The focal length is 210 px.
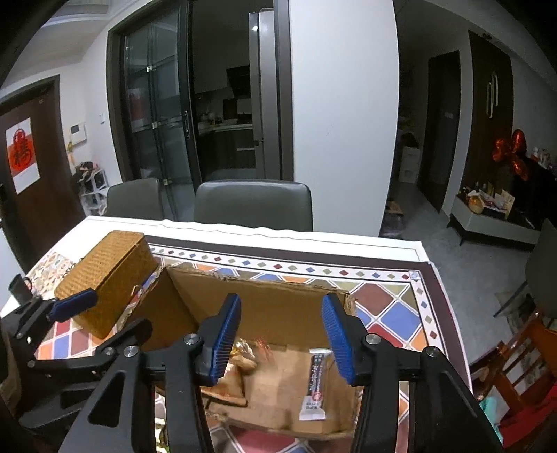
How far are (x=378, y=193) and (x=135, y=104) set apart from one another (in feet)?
6.544

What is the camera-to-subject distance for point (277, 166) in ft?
4.504

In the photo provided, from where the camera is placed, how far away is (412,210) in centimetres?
219.3

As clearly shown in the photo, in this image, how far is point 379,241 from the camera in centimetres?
52.9

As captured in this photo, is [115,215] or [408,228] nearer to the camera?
[115,215]

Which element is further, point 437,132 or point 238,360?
point 437,132

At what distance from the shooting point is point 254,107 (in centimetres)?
127.5

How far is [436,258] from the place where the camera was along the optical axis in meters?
1.502

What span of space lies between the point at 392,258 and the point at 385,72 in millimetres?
1023

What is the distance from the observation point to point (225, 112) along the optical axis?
3.125 m

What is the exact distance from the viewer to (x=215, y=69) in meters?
2.502

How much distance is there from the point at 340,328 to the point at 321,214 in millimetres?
1331

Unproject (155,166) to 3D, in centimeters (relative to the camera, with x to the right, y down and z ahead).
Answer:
(-107.3, -63.0, 153.0)

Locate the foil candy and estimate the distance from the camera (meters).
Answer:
[259, 347], 0.300 meters

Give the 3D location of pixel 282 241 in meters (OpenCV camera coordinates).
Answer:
(0.003, 0.004, 0.544)

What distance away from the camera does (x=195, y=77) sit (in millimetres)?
2598

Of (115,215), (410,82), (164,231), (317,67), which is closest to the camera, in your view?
(164,231)

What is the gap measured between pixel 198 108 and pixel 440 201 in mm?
3982
